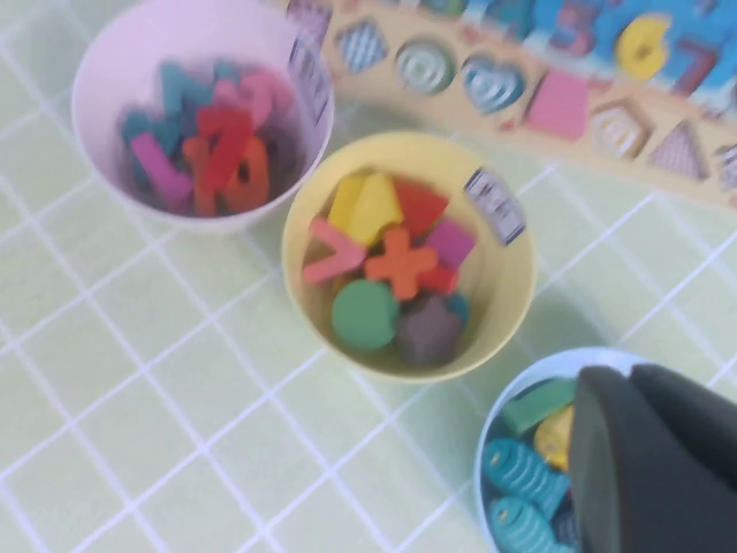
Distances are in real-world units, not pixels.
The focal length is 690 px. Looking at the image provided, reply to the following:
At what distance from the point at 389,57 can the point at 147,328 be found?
0.683ft

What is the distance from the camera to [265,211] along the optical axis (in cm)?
32.9

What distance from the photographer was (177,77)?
0.374 metres

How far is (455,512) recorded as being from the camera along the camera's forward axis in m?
0.342

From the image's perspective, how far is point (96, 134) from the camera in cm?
34.2

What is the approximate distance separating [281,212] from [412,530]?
0.579 feet

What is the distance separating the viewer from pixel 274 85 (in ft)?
1.240

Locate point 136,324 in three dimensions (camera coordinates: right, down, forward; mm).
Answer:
(-112, 20, 351)

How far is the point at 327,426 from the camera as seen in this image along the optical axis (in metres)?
0.347

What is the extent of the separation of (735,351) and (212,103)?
0.314m

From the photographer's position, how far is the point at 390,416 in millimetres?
352

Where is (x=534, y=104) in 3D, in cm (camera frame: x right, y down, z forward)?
(10.3, -10.6, 41.1)

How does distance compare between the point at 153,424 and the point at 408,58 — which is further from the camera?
the point at 408,58

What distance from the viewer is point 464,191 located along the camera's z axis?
362mm

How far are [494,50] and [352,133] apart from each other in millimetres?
104

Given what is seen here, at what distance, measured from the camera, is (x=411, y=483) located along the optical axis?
0.343 m

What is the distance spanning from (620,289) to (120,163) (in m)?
0.275

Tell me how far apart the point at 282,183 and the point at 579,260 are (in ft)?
0.558

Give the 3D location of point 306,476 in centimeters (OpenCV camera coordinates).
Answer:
(-2.5, 9.3, 33.9)

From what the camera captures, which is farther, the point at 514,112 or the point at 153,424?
the point at 514,112
